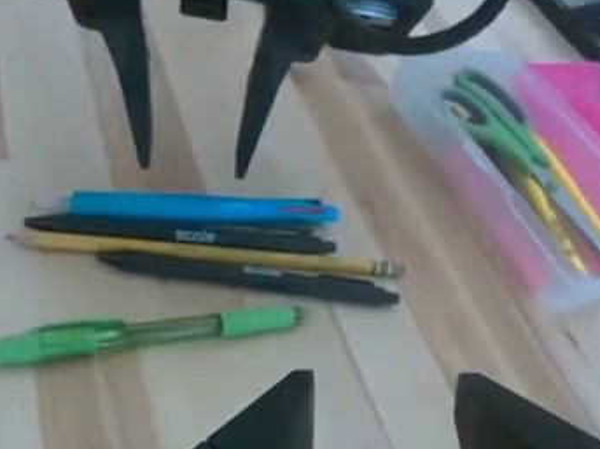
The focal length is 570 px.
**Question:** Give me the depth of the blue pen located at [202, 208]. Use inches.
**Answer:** Depth: 10.9 in.

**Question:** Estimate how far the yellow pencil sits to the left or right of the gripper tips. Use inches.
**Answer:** Close to 2.7 in to the left.

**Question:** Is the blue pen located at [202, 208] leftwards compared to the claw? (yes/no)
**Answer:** Yes

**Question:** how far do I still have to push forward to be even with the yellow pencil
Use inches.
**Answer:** That'd be 6.4 in.

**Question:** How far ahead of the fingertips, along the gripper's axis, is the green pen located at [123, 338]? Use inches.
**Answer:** Close to 4.3 in.

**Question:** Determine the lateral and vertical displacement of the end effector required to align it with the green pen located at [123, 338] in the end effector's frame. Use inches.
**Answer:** The gripper should go 3.7 in to the left and 1.5 in down.

